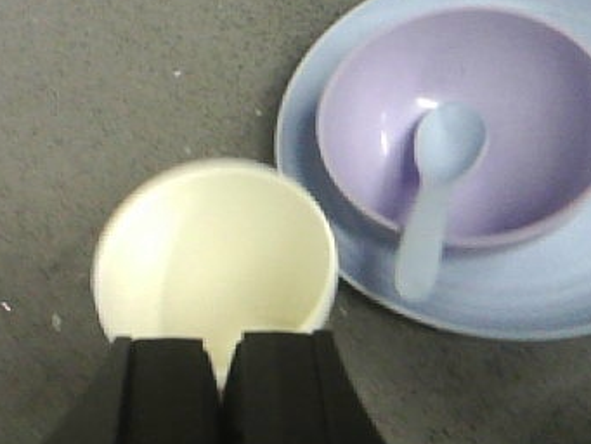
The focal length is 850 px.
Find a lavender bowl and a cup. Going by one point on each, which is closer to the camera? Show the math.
Lavender bowl: pixel (543, 96), depth: about 42.8 cm
Cup: pixel (215, 252), depth: about 34.6 cm
Depths: 34.6 < 42.8
Closer to the camera: cup
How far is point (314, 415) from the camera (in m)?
0.093
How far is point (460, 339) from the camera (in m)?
0.399
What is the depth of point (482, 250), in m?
0.407
